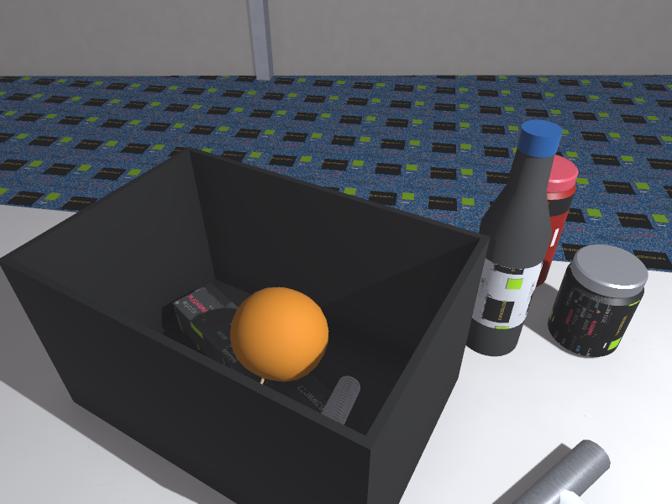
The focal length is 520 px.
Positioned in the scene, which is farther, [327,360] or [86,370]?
[327,360]

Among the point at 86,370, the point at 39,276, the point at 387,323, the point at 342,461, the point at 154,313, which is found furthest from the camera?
the point at 154,313

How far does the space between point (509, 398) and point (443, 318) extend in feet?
0.666

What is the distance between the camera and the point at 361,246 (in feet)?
1.494

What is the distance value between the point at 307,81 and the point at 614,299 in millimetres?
2545

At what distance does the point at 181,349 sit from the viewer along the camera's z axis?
1.000 feet

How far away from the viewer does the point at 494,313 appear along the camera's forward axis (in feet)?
1.579

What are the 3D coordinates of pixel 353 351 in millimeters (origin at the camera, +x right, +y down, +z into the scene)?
(17, 100, 518)

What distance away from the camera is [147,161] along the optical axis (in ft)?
6.882

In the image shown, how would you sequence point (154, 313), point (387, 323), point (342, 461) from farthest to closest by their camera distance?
point (154, 313) > point (387, 323) > point (342, 461)

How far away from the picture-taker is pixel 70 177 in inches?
78.83

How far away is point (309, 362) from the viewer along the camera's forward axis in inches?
15.97

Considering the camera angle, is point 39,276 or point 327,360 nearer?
point 39,276

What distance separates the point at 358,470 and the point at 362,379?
0.220 metres

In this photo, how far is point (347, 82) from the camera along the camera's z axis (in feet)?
9.062

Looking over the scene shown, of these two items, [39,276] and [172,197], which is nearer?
[39,276]

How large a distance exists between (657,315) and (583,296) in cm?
14.9

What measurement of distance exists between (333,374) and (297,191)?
179 mm

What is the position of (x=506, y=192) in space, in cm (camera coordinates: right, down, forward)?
(14.1, -4.9, 42.9)

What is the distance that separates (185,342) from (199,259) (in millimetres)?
92

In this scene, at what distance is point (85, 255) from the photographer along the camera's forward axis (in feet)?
1.415

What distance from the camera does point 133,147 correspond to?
86.45 inches

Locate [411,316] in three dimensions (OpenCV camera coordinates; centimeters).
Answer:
(6.9, 5.9, 47.3)
